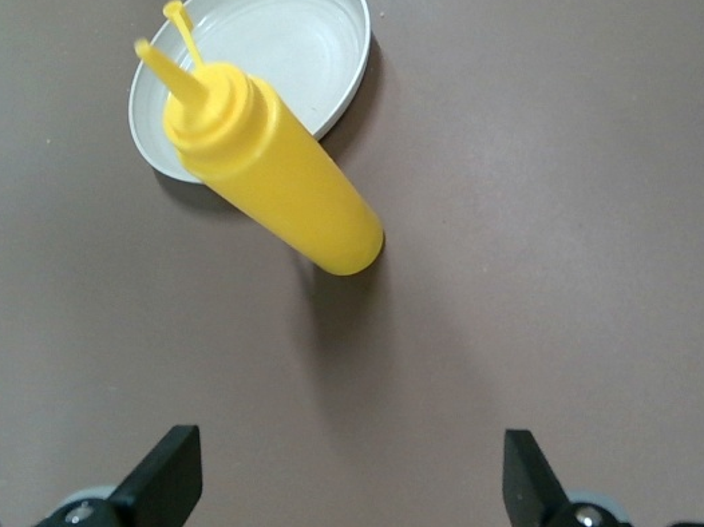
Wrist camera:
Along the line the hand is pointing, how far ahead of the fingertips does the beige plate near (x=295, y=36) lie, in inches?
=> 10.2in
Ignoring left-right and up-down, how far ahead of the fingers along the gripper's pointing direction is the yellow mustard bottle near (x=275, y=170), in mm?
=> 54mm
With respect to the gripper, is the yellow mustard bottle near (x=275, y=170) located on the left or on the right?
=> left
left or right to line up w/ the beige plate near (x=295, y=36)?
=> left
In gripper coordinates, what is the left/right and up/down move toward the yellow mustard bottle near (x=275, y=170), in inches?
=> 1.4in to the left, 3.4in up
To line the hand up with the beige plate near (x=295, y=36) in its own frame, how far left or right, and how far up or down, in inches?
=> 2.4in to the left, 7.8in up
